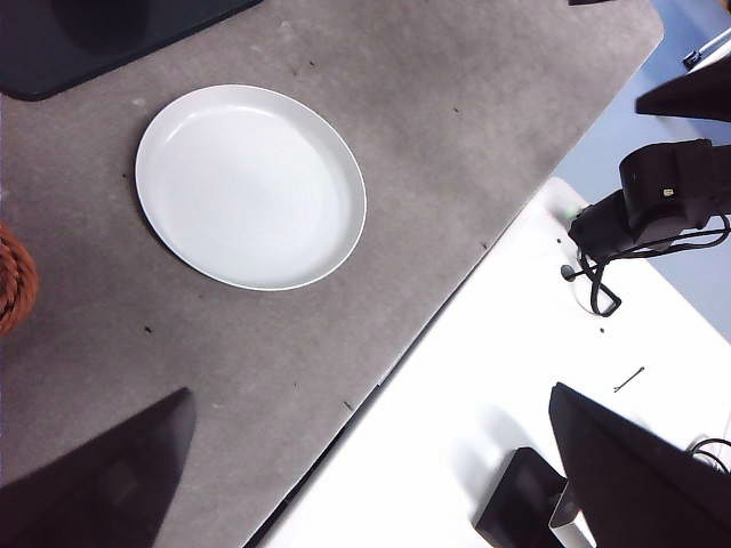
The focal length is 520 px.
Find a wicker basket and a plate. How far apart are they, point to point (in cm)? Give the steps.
Wicker basket: at (18, 276), depth ≈ 29.4 cm
Plate: at (252, 188), depth ≈ 43.7 cm
Gap across the image ≈ 12.3 cm
Depth gap = 43.7 − 29.4 = 14.3 cm
Distance = √(gap across the image² + depth gap²) = √(12.3² + 14.3²) = 18.9 cm
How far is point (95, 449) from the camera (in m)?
0.092
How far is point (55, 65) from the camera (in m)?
0.400
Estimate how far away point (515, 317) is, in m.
0.509
